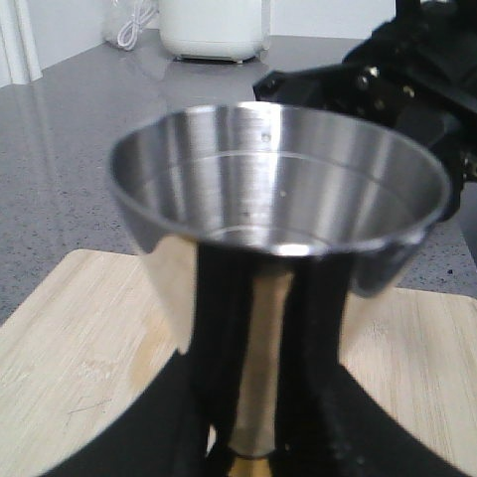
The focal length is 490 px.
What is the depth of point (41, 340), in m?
0.275
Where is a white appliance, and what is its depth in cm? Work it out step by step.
Position in the image: (199, 29)
Opposite edges: (160, 31), (268, 31)
Size in the image = 268 - 160 = 108 px
Physical size ≈ 21.9 cm
Depth = focal length · physical size / size in the image = 490 · 21.9 / 108 = 99.4 cm
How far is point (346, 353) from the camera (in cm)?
27.1
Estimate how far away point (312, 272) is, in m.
0.063
